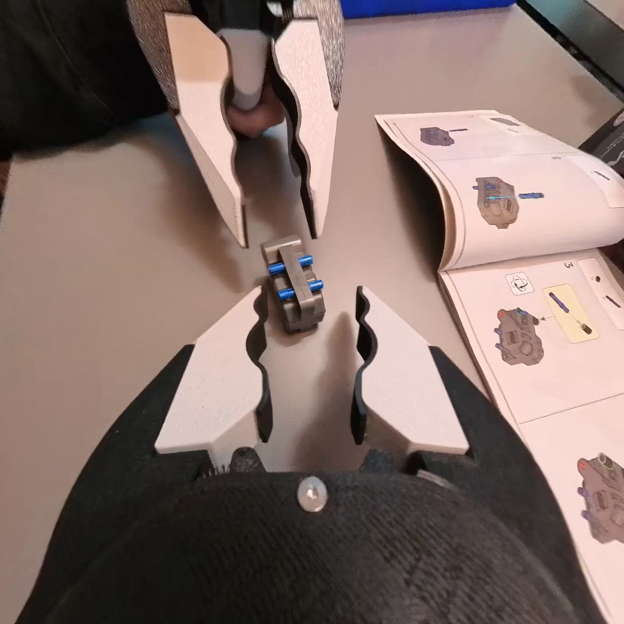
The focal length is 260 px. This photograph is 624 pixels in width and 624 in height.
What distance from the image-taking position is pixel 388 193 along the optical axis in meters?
0.213

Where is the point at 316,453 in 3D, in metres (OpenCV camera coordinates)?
(0.003, 0.075, 0.140)

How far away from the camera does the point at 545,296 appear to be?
0.593 ft

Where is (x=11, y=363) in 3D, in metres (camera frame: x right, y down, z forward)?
(-0.171, 0.029, 0.148)

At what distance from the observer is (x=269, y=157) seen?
0.222 m

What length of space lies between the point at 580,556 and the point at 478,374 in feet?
0.301

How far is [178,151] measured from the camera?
21.9cm

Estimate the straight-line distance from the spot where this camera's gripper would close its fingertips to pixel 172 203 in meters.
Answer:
0.133

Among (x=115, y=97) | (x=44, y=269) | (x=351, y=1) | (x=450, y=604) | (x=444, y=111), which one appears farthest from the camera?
(x=351, y=1)

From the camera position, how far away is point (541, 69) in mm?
296

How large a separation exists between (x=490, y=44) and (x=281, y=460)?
0.492 m

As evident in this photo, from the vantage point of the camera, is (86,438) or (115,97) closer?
(86,438)

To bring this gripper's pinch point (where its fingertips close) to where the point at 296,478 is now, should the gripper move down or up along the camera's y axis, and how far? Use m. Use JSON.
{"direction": "down", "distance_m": 0.048}

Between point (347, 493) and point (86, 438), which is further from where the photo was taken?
point (86, 438)

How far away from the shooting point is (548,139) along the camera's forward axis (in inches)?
8.32

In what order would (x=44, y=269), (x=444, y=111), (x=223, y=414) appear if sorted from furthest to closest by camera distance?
(x=444, y=111)
(x=44, y=269)
(x=223, y=414)

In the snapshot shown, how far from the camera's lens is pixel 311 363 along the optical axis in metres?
0.157

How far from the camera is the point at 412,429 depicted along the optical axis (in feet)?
0.214

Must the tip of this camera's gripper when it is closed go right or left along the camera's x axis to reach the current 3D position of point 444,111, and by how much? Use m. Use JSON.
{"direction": "right", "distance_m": 0.131}

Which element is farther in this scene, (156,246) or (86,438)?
(156,246)

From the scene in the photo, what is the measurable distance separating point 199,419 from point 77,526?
0.087ft

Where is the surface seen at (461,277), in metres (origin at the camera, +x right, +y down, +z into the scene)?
(0.104, -0.024, 0.181)

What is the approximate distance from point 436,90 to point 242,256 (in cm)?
27.4

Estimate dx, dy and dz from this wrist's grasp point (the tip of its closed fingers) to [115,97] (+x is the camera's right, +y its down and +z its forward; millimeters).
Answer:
(-150, -149, 48)

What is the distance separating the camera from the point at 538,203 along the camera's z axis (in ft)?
0.542

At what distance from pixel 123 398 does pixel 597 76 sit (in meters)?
0.559
